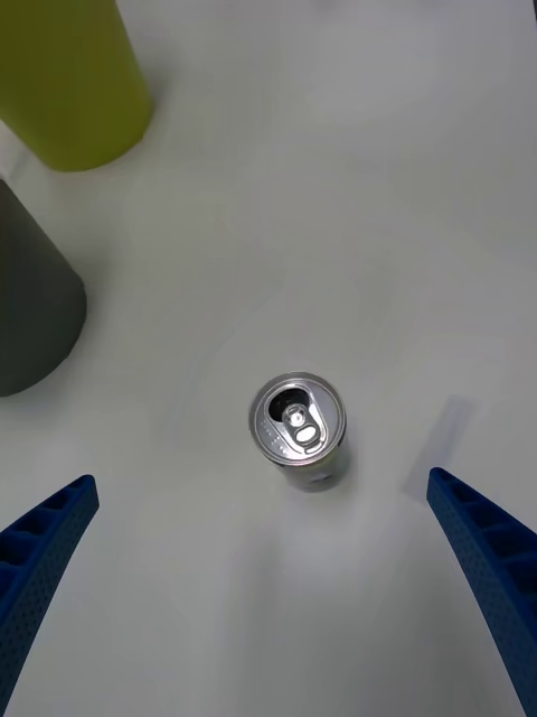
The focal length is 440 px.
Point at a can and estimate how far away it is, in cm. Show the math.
Location: (304, 427)
Edge pixels: (251, 432), (345, 429)
Size in the image = √((345 - 251)² + (432 - 429)²) = 94 px
Real size ≈ 5.0 cm
Distance = focal length · real size / size in the image = 440 · 5.0 / 94 = 23.4 cm
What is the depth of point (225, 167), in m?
0.471
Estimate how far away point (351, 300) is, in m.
0.378
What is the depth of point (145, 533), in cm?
33.1
